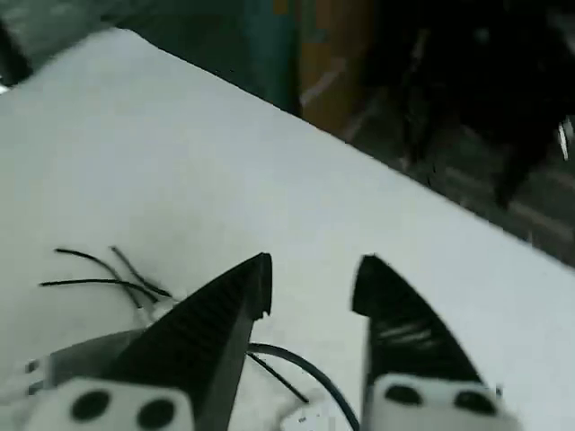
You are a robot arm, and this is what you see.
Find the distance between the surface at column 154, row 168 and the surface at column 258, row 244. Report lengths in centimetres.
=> 18.2
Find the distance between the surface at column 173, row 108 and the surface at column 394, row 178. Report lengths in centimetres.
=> 33.8
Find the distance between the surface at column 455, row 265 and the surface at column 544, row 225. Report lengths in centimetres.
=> 114.2
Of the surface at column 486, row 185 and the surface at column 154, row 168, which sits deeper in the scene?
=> surface at column 486, row 185
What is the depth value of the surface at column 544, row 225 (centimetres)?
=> 137.8
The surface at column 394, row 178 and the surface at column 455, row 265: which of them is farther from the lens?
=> surface at column 394, row 178
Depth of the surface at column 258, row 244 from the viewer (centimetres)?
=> 47.5
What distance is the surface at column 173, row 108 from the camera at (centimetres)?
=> 61.2
